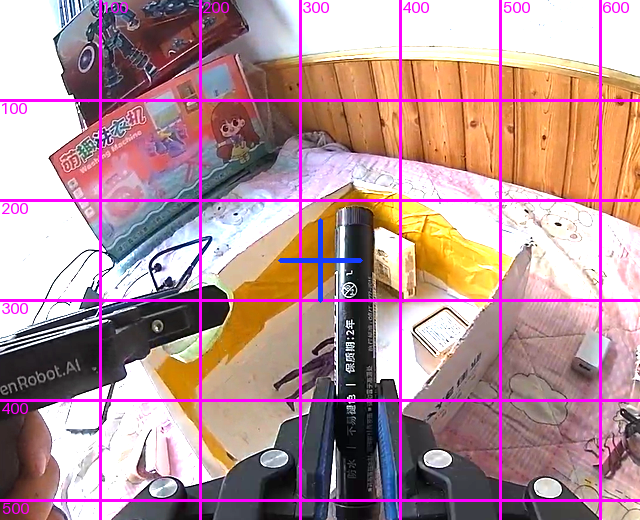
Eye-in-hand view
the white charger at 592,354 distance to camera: 27.0 centimetres
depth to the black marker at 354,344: 11.2 centimetres
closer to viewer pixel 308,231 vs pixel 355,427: pixel 355,427
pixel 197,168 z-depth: 79.7 centimetres
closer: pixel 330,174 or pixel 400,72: pixel 400,72
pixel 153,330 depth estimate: 13.1 centimetres
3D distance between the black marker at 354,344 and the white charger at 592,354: 30.5 centimetres
